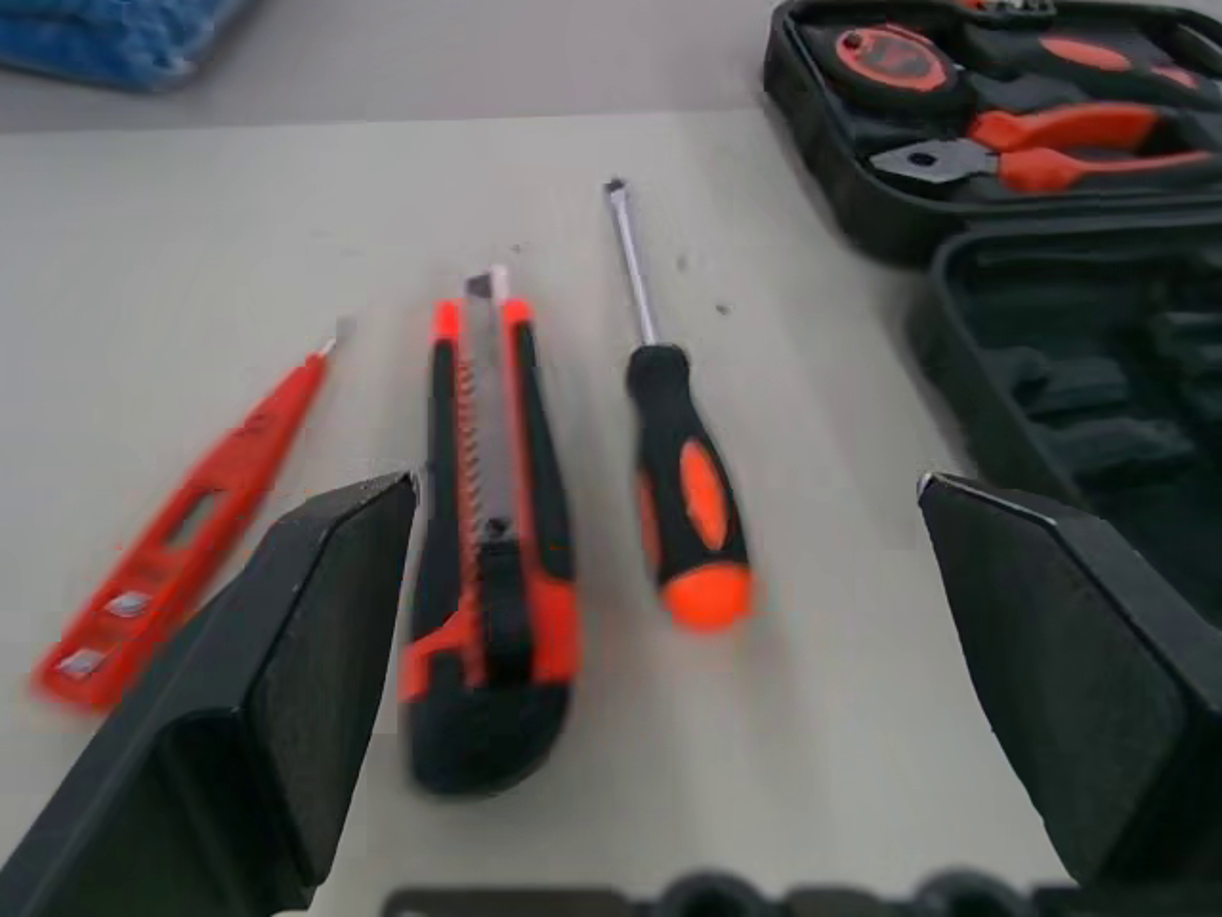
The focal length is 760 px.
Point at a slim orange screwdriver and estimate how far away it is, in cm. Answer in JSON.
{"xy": [182, 524], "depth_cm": 18.7}
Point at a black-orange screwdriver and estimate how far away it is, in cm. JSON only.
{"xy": [676, 476], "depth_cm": 20.3}
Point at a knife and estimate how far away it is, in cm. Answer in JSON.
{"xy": [487, 553], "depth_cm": 18.0}
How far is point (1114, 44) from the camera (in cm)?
35.6
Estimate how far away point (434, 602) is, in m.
0.178
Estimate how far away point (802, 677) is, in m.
0.187
